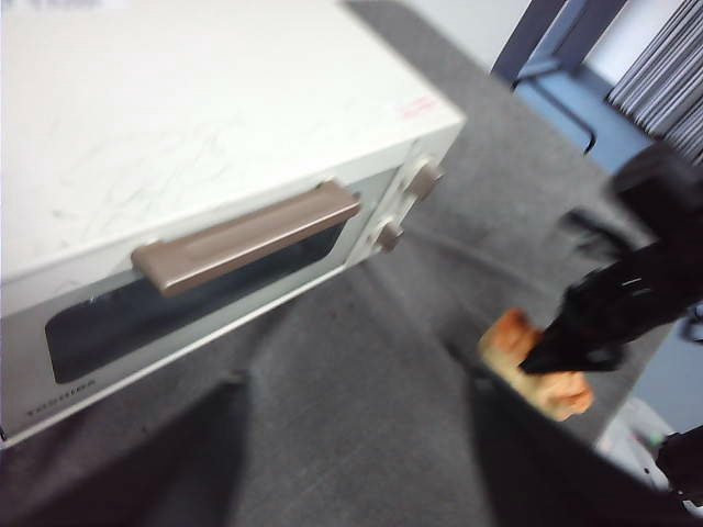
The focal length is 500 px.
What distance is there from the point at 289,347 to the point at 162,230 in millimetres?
234

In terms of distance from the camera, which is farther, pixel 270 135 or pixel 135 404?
pixel 135 404

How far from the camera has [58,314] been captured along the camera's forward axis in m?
0.24

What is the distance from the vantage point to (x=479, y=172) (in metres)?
0.74

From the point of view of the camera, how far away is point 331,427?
0.42m

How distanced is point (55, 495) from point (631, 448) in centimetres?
52.4

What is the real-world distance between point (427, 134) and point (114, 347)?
10.12 inches

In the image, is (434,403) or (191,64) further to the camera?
(434,403)

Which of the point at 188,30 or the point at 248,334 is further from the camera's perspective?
the point at 248,334

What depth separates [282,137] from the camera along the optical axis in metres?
0.30

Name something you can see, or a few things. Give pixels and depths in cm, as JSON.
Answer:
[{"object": "bread", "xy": [558, 392], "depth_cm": 45.7}, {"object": "handle", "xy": [247, 236], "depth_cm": 26.6}, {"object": "oven", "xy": [197, 142], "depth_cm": 27.7}]

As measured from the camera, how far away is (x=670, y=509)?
0.216 feet

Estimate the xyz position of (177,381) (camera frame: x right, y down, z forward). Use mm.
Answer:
(-145, 94, 399)

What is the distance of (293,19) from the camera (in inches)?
15.75

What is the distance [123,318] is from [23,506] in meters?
0.15

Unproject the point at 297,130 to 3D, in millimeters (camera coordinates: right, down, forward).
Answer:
(-39, -84, 314)

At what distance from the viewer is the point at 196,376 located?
0.41m

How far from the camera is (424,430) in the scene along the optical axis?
0.45 m
